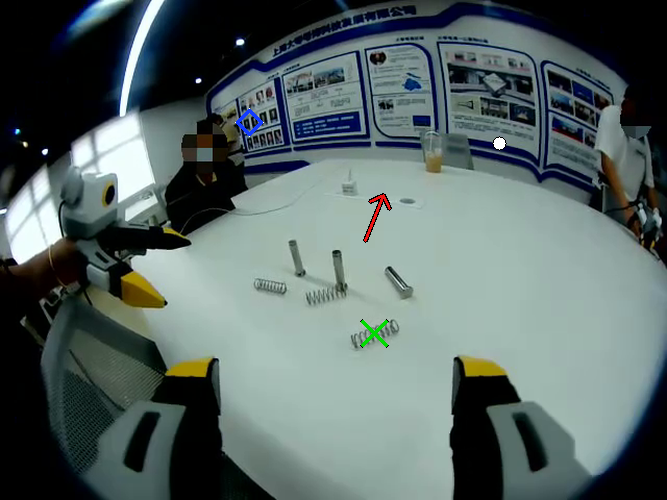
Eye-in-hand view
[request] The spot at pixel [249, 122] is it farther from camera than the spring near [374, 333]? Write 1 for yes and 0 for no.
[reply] 1
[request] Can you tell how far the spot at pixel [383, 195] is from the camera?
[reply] 59.1 cm
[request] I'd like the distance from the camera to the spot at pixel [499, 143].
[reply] 139.6 cm
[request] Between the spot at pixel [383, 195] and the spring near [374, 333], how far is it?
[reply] 45.4 cm
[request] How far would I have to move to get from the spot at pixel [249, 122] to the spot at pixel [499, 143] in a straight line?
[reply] 355.0 cm
